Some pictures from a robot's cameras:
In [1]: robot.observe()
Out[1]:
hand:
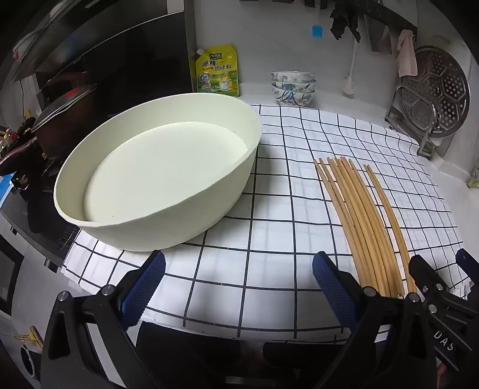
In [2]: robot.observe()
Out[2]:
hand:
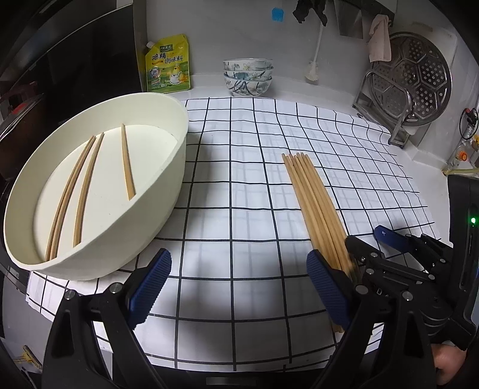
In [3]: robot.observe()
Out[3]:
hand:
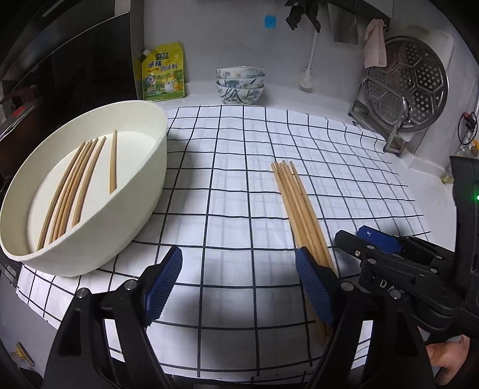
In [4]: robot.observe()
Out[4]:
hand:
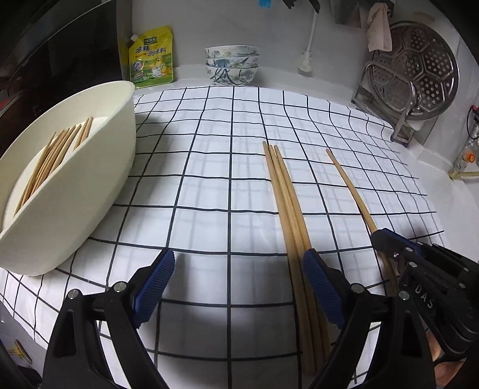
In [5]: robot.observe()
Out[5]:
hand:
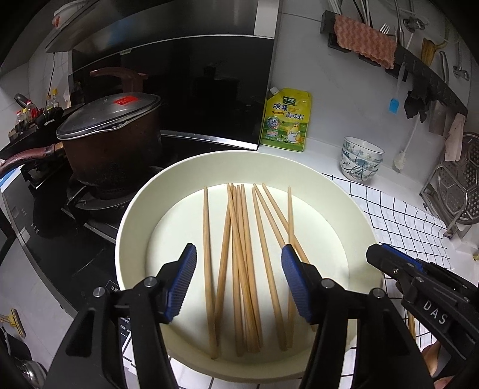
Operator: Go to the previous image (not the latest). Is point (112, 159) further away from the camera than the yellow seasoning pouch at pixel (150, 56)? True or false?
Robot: false
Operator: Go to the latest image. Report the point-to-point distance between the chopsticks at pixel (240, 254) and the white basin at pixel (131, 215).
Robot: They're about 12.8 cm apart.
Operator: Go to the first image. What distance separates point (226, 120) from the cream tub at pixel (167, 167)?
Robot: roughly 13.0 cm
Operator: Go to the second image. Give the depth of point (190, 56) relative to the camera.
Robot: About 38.1 cm.
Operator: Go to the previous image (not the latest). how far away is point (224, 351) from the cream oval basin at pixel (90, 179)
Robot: I get 14.6 cm.
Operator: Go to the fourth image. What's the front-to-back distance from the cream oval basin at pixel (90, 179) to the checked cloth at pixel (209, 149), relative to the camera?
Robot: Close to 11.2 cm.
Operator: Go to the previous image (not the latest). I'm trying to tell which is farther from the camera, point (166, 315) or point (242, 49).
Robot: Probably point (242, 49).
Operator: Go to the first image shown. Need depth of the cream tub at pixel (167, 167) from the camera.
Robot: About 23.3 cm.
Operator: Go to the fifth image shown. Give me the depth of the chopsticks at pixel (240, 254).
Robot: The depth is 20.4 cm.
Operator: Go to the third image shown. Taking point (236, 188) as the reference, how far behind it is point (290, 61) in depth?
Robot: Around 16.6 cm deeper.
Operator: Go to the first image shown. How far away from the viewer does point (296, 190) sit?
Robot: 23.3 cm from the camera.
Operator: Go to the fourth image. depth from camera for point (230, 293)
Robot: About 11.3 cm from the camera.
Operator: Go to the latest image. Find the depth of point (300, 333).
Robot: Somewhere near 14.5 cm.
